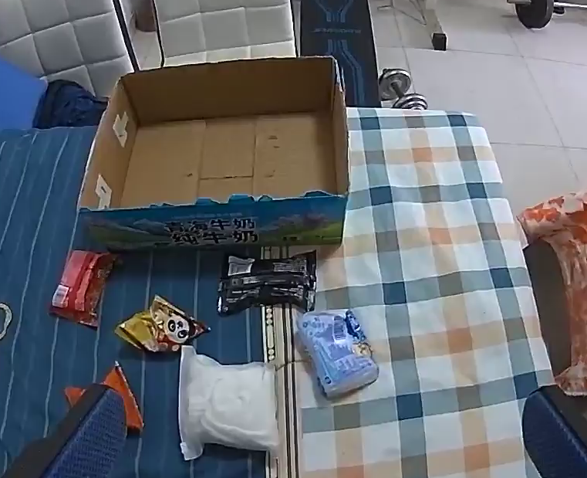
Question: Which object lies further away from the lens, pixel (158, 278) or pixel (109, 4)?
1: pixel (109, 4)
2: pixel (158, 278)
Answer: 1

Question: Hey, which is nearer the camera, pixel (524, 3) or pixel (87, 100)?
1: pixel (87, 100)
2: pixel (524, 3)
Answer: 1

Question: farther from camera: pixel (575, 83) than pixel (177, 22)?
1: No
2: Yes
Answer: 2

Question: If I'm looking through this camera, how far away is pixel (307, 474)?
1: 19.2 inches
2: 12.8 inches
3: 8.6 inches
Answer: 1

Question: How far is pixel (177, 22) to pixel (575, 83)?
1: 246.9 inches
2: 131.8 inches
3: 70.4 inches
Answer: 3

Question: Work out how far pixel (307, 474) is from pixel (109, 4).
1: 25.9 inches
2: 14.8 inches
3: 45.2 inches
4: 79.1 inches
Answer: 3

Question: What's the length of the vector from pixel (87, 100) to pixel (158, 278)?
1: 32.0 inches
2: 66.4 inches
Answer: 1

